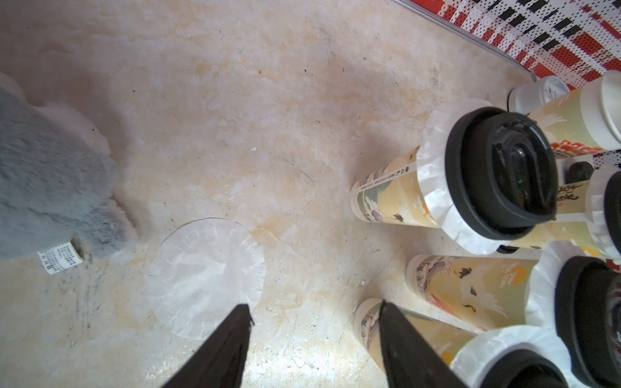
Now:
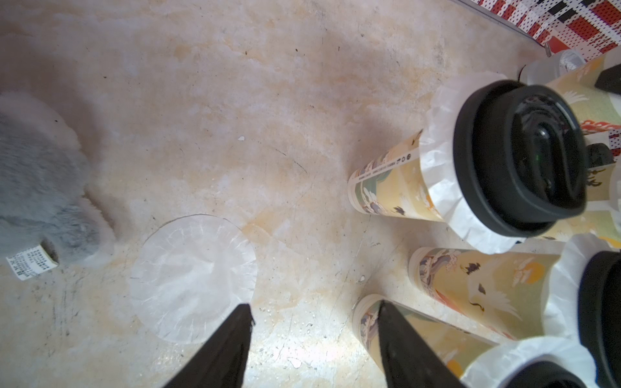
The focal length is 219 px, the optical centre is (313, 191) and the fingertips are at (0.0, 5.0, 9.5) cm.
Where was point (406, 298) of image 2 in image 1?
[404, 303]
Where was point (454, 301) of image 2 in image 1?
[449, 304]
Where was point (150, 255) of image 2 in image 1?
[167, 254]
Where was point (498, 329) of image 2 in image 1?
[487, 328]
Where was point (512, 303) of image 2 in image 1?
[499, 303]
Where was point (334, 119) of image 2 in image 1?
[339, 134]
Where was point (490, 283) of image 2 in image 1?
[481, 286]
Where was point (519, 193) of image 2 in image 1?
[499, 202]
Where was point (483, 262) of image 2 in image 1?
[474, 266]
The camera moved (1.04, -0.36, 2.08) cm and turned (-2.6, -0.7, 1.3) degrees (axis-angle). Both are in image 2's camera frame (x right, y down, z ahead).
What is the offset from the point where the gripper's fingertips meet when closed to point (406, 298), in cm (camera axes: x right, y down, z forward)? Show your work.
Same point in image 1: (404, 303)
Lens distortion: small
Without the rotation = (404, 303) rotated by (2.6, 0.7, -1.3) degrees = (408, 289)
Parallax in y = 289 - 298 = -9 px, too small to triangulate
Estimated depth: about 29.8 cm
Right of the camera: about 12.7 cm
Down from the camera: about 13.7 cm
Offset = (right, down, depth) - fingertips = (12.7, 13.7, 29.8) - (0.0, 5.0, 9.5) = (12.7, 8.7, 20.3) cm
Would the fingertips close on that exact spot? no
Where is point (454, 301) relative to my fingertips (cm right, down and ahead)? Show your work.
Same point in image 1: (449, 304)
Lens distortion: small
Without the rotation = (449, 304) rotated by (2.6, 0.7, -1.3) degrees = (452, 289)
Parallax in y = 289 - 301 = -12 px
Pixels from centre = 289 - 191 = 98 px
Depth = (focal length * move down - pixels from centre * move ahead) / parallax = (219 * (-0.36) - 98 * 2.08) / (-12) = (-78.84 - 203.84) / (-12) = -282.68 / (-12) = 23.6 cm
Right of the camera: about 15.3 cm
Down from the camera: about 11.1 cm
Offset = (right, down, depth) - fingertips = (15.3, 11.1, 23.6) - (0.0, 5.0, 9.5) = (15.3, 6.1, 14.1) cm
Would the fingertips close on that exact spot? no
